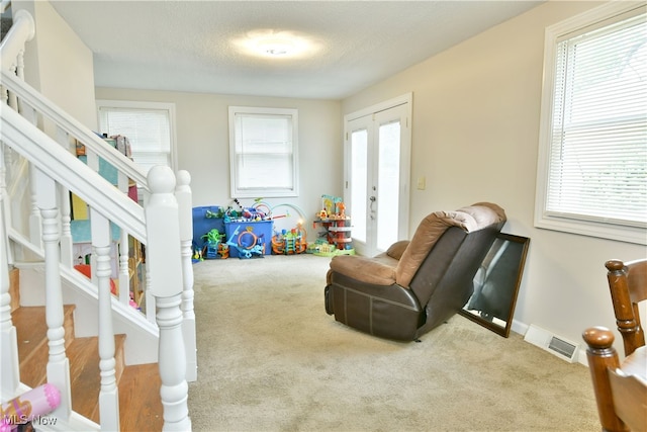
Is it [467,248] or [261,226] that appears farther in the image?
[261,226]

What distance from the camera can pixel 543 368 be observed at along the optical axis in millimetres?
2258

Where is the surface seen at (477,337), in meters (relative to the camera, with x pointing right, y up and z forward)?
(1.14, -0.90, 2.71)

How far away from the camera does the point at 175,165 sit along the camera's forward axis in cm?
535

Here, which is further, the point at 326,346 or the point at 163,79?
the point at 163,79

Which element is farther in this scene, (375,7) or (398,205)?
(398,205)

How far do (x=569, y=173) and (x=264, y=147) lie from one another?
4.30 metres

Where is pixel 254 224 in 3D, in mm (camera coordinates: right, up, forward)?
(-1033, -121, 5473)

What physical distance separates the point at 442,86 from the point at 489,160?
3.25 feet

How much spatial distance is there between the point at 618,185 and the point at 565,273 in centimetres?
65

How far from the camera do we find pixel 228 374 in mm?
2201

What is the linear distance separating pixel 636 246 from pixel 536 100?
3.82 ft

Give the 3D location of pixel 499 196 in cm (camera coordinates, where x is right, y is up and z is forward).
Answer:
(143, 16, 297)

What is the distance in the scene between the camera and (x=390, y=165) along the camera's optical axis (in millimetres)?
4555

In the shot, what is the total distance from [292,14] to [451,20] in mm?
1225

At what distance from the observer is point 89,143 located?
2070 millimetres

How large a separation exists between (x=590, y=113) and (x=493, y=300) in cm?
149

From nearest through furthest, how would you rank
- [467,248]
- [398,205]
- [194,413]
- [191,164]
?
[194,413], [467,248], [398,205], [191,164]

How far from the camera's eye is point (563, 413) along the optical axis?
1.83m

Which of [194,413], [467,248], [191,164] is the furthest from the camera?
[191,164]

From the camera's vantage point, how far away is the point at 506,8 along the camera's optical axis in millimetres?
2631

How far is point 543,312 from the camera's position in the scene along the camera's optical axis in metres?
2.64

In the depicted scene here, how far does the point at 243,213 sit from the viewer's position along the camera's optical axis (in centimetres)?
553
